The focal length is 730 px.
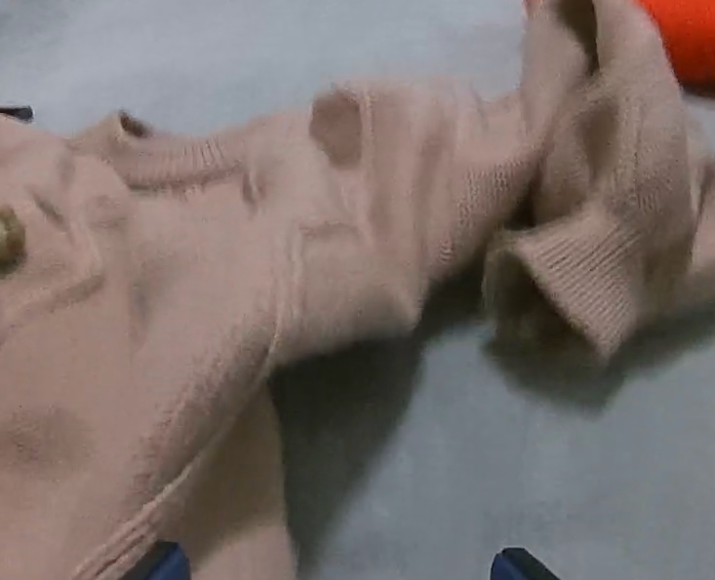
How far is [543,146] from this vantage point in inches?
11.77

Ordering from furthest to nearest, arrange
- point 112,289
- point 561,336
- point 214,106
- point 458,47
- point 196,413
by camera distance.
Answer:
1. point 458,47
2. point 214,106
3. point 561,336
4. point 112,289
5. point 196,413

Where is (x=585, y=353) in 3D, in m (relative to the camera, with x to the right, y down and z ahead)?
(0.095, 0.025, 0.293)

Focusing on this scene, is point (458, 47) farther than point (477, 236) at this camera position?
Yes

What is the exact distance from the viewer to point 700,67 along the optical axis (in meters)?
0.539

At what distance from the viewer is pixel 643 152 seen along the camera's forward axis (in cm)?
26.4

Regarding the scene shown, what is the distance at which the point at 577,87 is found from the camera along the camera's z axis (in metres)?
0.300

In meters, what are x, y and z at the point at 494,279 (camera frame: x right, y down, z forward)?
(0.055, -0.005, 0.291)

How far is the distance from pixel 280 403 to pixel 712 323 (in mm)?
196

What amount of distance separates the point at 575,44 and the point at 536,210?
79mm

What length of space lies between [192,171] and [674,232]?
0.898 feet

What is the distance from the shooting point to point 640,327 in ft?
0.994

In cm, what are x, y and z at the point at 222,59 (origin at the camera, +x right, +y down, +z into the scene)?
(-13.6, -24.1, 72.0)

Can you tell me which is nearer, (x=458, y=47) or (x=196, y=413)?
(x=196, y=413)

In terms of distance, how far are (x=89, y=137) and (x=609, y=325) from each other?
36.8cm

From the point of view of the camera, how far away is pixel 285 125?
0.405 metres

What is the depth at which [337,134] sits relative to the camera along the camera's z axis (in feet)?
1.186

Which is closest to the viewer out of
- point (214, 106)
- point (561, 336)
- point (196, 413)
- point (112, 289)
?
point (196, 413)

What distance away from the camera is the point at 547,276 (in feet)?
0.877

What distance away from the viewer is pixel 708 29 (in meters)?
0.527

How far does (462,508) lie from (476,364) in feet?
0.243

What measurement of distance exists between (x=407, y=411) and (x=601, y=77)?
0.160 metres

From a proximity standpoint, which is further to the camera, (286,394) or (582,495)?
(286,394)
